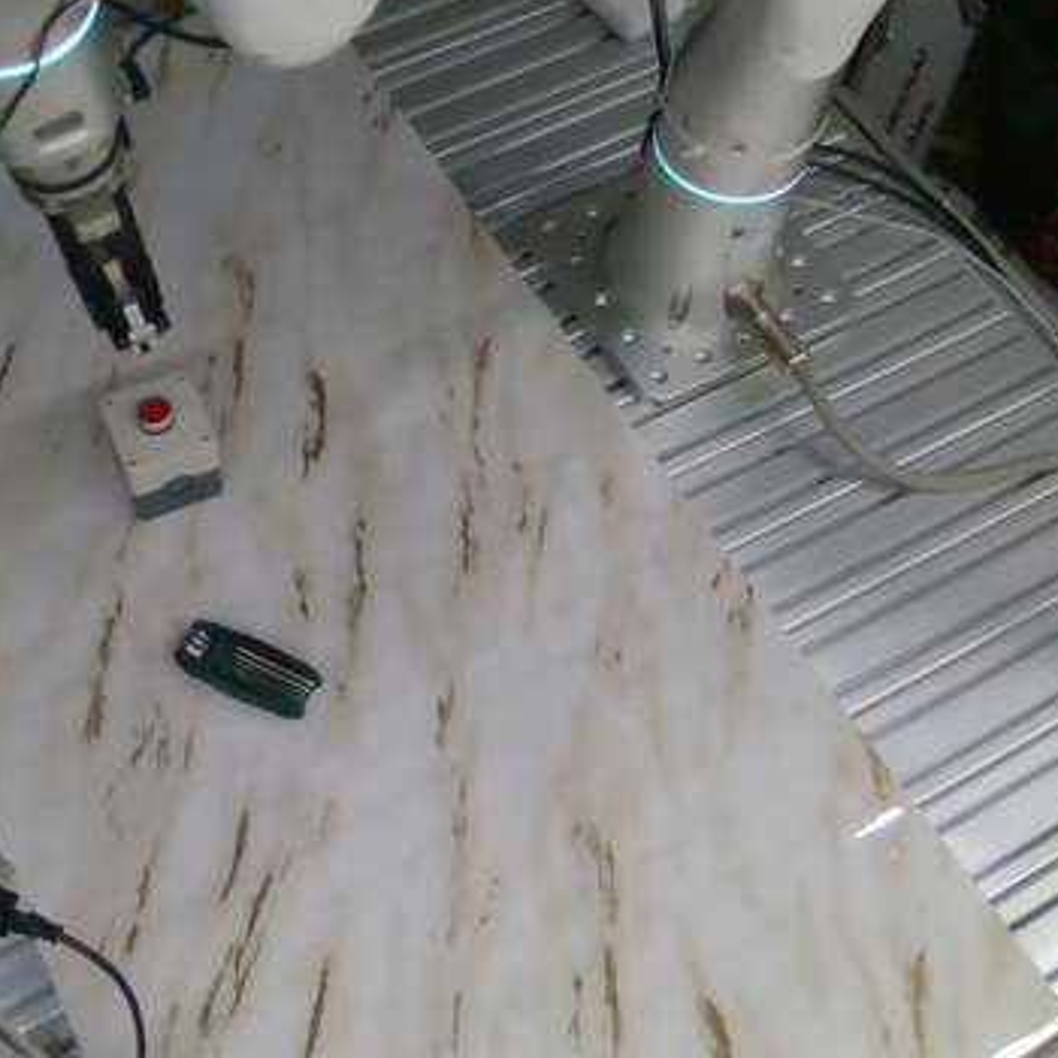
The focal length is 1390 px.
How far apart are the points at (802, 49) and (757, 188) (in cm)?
14.5
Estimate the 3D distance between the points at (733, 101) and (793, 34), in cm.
8.0
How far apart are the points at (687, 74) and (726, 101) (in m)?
0.039
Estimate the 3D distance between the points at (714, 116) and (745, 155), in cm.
4.2
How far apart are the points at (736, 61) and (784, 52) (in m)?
0.039
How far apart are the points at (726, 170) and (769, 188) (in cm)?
4.4
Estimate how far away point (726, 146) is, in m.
1.046
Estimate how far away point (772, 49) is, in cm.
95.7
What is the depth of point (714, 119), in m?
1.031
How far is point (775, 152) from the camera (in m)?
1.048
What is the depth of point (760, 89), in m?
0.992
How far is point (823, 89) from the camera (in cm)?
101.0
